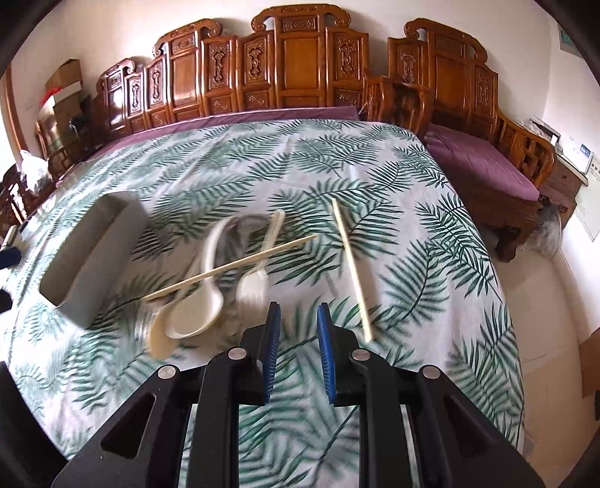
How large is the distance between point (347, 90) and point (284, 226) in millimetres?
1076

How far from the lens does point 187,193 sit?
34.7 centimetres

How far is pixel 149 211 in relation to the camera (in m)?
0.323

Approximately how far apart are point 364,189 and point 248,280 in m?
0.224

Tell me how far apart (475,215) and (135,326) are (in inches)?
39.55

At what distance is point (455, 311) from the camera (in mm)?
192

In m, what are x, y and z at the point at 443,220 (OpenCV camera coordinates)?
(0.207, -0.047, 0.281)

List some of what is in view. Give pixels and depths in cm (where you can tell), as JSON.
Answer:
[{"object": "grey bin", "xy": [93, 262]}, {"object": "white spoon", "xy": [195, 311], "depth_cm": 19.9}, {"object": "leaf-print counter", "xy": [412, 195], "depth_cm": 31.7}]

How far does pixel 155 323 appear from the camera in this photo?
172 mm

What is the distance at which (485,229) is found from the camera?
0.783 m

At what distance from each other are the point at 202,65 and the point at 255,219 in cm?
132.5

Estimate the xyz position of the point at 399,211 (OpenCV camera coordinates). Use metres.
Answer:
(0.139, -0.058, 0.293)

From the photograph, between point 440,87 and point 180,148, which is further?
point 440,87

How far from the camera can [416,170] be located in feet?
1.214

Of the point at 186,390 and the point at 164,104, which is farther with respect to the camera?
the point at 164,104

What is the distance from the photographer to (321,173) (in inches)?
14.10

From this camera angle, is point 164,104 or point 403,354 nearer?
point 403,354

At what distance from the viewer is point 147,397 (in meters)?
0.051
